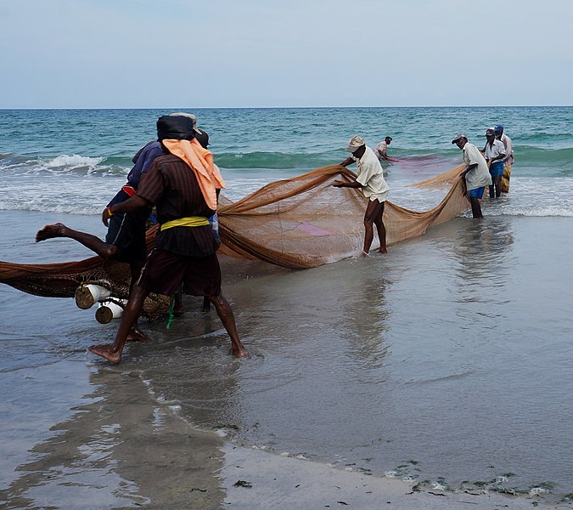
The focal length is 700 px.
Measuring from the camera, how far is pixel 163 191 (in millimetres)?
4262

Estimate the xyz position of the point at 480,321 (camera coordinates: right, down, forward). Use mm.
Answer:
(1467, 505, 5293)

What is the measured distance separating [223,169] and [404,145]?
33.2 feet

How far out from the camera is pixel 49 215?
38.4 feet

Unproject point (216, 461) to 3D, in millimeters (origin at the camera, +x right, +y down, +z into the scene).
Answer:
(-324, 951, 3213)

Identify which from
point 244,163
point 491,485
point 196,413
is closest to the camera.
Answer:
point 491,485

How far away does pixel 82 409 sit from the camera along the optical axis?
12.6ft

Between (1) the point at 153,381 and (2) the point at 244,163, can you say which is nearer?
(1) the point at 153,381

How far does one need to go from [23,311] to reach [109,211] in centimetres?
207

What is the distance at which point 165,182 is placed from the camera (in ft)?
13.9

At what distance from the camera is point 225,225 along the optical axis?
625cm

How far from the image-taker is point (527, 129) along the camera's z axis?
3697cm

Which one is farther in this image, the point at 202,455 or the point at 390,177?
the point at 390,177

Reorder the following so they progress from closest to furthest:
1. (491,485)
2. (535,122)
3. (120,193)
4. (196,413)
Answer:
(491,485)
(196,413)
(120,193)
(535,122)

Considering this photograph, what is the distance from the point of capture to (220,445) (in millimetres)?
3383

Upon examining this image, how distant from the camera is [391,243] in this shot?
28.2 feet

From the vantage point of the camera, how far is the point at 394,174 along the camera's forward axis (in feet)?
60.2

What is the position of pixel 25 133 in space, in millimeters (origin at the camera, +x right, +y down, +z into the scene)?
(-15338, -7096, 40969)

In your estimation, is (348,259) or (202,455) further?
(348,259)

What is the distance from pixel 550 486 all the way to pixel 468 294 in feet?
10.7

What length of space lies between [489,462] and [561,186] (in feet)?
43.6

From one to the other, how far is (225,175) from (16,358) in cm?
1587

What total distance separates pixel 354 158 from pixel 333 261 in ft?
4.28
